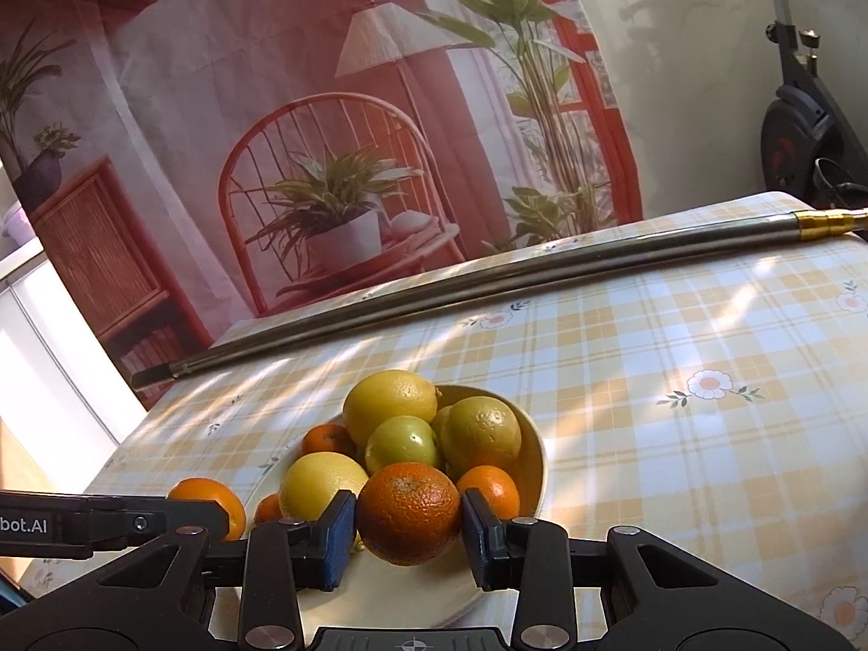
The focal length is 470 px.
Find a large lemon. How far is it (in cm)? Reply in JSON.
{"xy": [393, 392], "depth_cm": 29.5}
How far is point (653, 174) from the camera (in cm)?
119.2
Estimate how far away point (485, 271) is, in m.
0.458
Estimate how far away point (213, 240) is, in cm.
76.3
